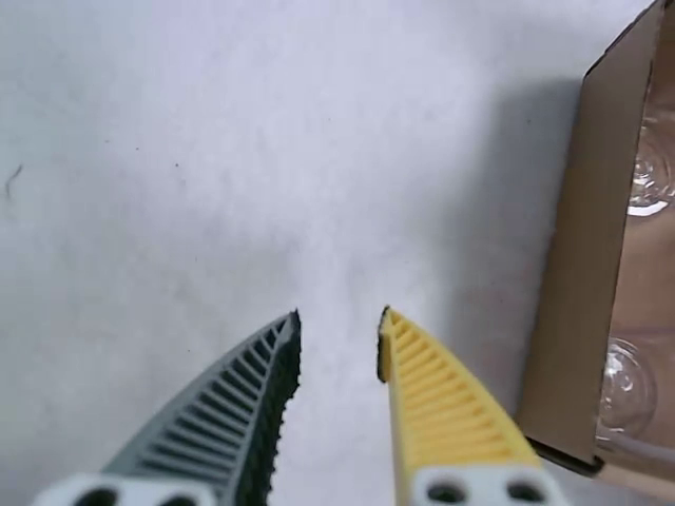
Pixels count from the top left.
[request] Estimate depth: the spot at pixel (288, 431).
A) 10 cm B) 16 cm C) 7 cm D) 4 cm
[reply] B)
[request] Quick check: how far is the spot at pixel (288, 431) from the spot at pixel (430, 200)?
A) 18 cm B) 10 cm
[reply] B)
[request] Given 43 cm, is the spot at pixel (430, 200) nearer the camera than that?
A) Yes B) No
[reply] A)
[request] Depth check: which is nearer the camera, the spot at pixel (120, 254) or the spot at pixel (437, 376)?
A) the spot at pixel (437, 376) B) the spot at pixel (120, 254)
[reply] A)
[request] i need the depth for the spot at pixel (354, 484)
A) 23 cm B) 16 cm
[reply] B)
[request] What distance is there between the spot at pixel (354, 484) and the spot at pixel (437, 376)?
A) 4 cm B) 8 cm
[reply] B)
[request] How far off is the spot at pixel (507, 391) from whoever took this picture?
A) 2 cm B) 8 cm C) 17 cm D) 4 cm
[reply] C)
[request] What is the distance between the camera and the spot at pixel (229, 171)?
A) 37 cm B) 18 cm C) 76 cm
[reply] B)
